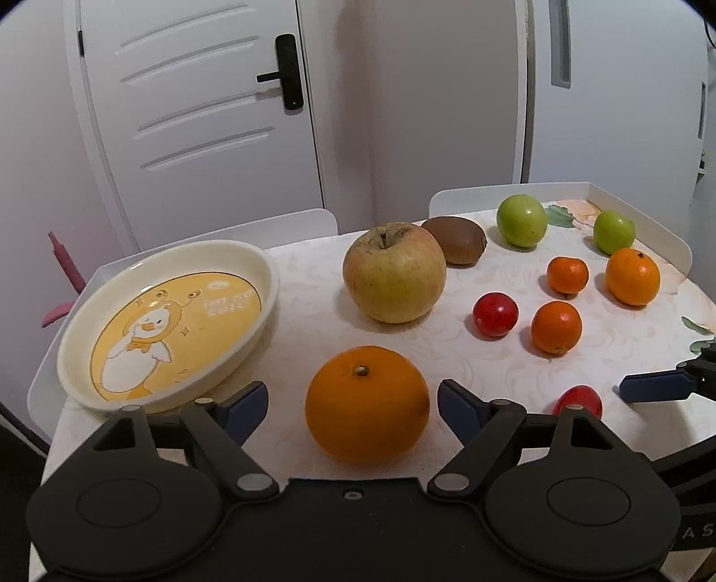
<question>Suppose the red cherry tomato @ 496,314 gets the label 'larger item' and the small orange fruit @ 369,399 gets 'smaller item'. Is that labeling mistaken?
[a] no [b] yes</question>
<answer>[b] yes</answer>
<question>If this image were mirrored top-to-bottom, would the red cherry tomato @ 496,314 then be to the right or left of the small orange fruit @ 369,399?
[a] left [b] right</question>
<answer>[b] right</answer>
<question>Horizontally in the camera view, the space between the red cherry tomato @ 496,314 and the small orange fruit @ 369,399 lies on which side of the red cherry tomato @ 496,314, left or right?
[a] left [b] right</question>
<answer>[a] left</answer>
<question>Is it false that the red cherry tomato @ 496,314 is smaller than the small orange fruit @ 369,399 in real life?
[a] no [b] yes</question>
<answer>[a] no</answer>
